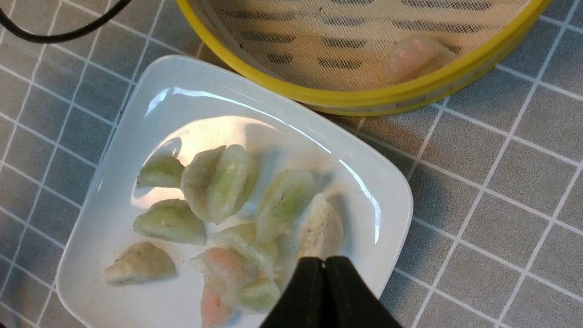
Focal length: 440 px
[request] Tell me if the surface at x=401, y=239 is nearer to the camera than 0.1 metres.
[reply] nope
[request] How far away from the viewer does the surface at x=40, y=56 sit? Give it in meters.
[reply] 0.435
[request] From the camera, how far is the surface at x=458, y=20? Give it in meters.
[reply] 0.287
